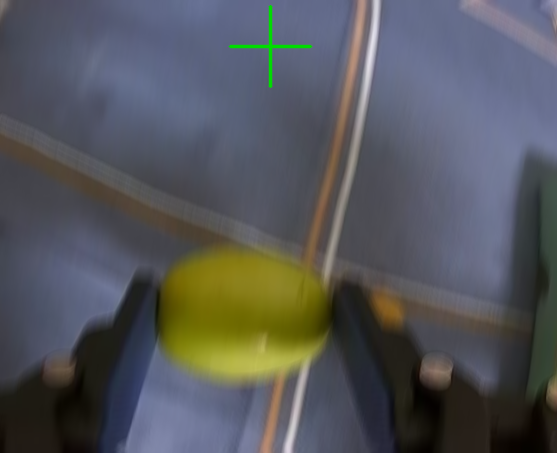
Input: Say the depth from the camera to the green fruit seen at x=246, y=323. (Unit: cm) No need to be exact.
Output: 11
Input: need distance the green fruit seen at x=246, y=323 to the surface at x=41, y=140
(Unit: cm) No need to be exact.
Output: 13
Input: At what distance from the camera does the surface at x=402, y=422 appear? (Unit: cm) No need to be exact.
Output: 7
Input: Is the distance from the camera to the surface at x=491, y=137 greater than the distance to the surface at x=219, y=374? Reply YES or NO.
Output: YES
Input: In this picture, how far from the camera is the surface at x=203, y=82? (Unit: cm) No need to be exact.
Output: 20
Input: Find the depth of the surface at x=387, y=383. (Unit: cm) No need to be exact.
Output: 8
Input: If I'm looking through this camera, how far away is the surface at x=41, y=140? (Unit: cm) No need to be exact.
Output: 17
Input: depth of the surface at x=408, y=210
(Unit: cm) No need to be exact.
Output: 21
